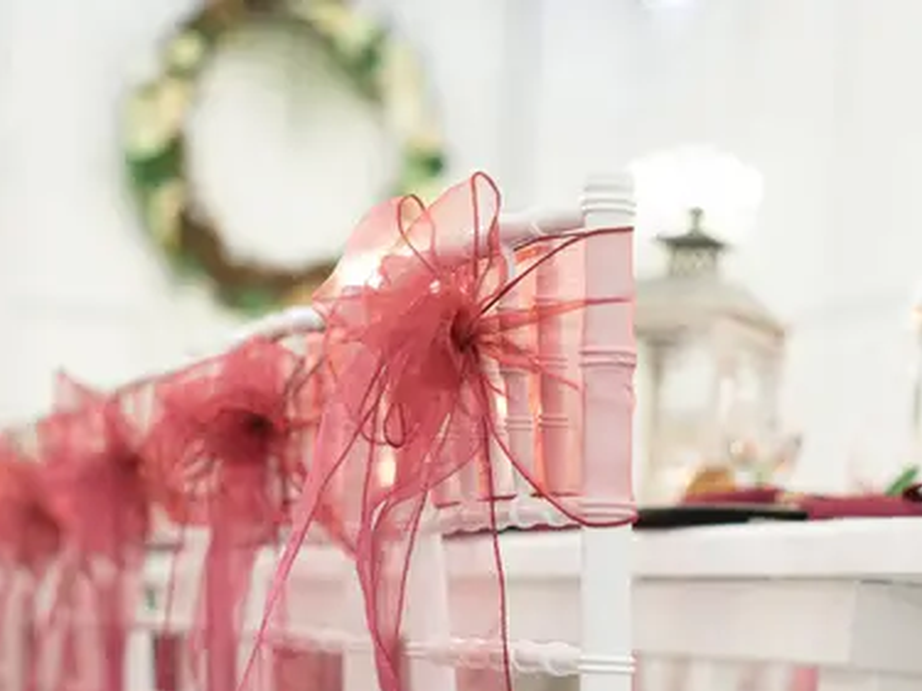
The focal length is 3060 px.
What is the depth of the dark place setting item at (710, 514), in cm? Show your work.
Edges: (634, 521), (805, 510)
Actual size ≈ 11.0 cm
Apparent size = √((805 - 634)² + (521 - 510)²) = 171 px
Distance = focal length · actual size / apparent size = 3060 · 11.0 / 171 = 196.8 cm
